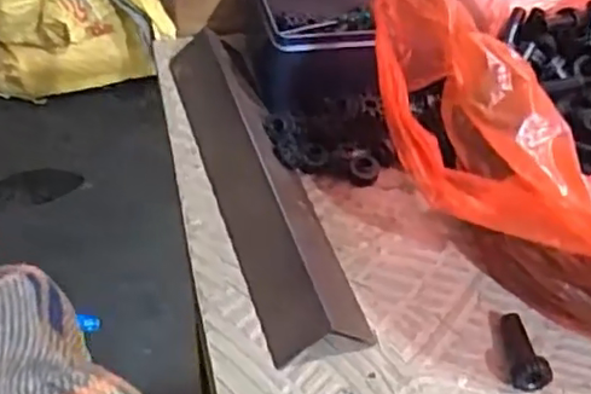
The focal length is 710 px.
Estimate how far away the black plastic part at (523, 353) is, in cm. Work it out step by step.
Endpoints: (499, 317), (544, 387)
True size ~ 4.0 cm
Size in pixels = sqrt((544 - 499)**2 + (387 - 317)**2) = 83 px
Depth = focal length * true size / size in pixels = 710 * 4.0 / 83 = 34.2 cm
